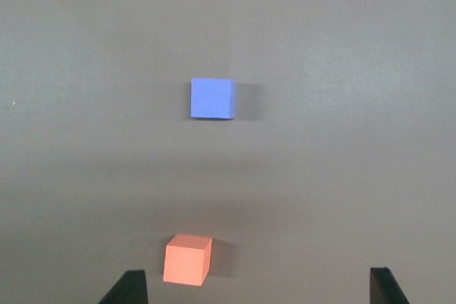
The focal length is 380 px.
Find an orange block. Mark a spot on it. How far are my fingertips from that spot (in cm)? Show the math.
Where the fingertips would meet: at (258, 276), depth ≈ 16.4 cm
Orange block: at (188, 253), depth ≈ 59.4 cm
Ahead = object depth − fingertip depth = 59.4 − 16.4 = 43.0 cm
Right of the fingertips ≈ -13.8 cm
Down from the fingertips ≈ 12.2 cm
Distance = √(ahead² + right² + down²) = √(43.0² + (-13.8)² + 12.2²) = 46.8 cm
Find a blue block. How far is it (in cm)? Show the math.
Position in the image: (213, 94)
Opposite edges: (192, 97), (235, 99)
Size in pixels = √((235 − 192)² + (99 − 97)²) = 43 px
True size ≈ 6.5 cm
Depth = focal length × true size / size in pixels = 380 × 6.5 / 43 = 57.4 cm
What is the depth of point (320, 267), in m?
0.654
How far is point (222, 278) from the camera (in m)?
0.658
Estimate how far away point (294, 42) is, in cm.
62.5
